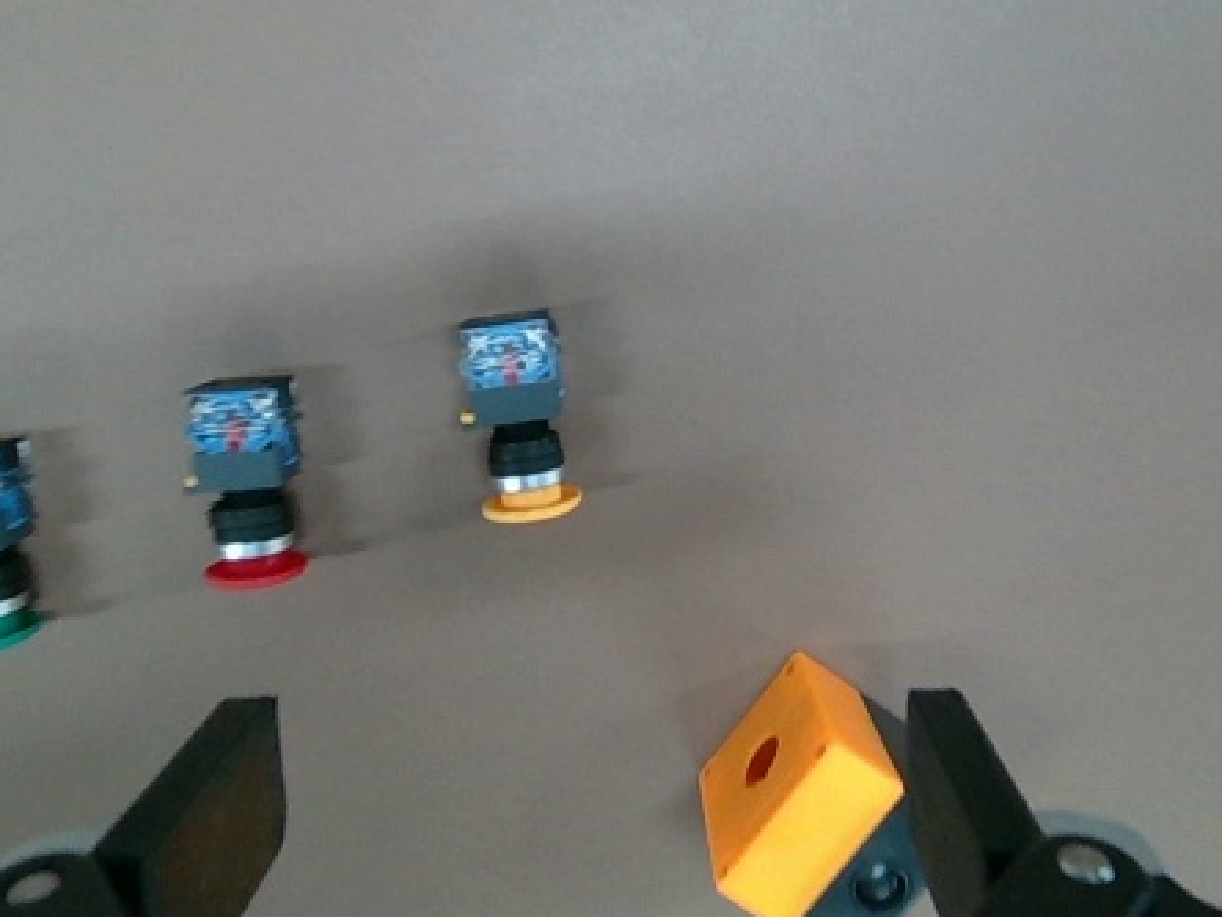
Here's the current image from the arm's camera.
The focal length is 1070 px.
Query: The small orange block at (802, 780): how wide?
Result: 90 mm
